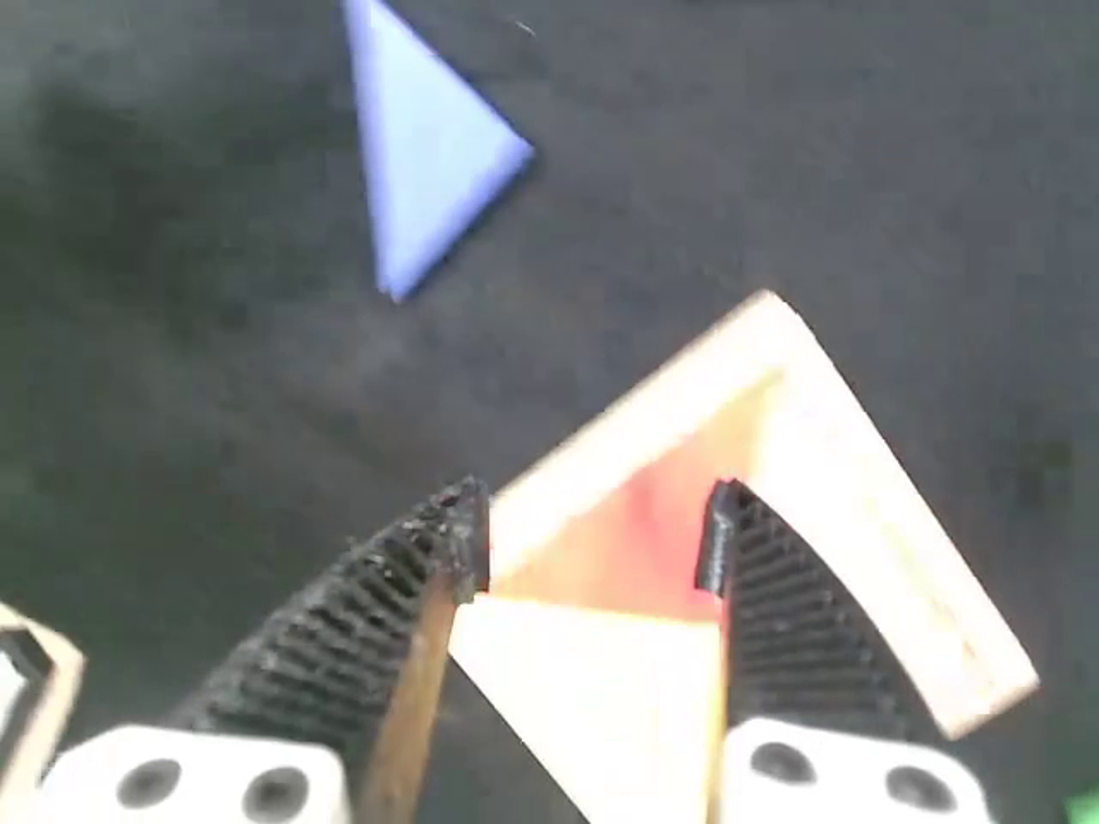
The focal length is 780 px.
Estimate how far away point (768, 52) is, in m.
0.19
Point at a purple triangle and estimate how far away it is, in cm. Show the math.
Location: (421, 145)
Edge pixels: (363, 152), (517, 133)
Span in the image = √((517 - 363)² + (152 - 133)²) = 155 px
Actual span ≈ 3.7 cm
Distance = focal length × actual span / span in the image = 780 × 3.7 / 155 = 18.6 cm
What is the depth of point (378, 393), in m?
0.20
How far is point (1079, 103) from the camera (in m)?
0.20
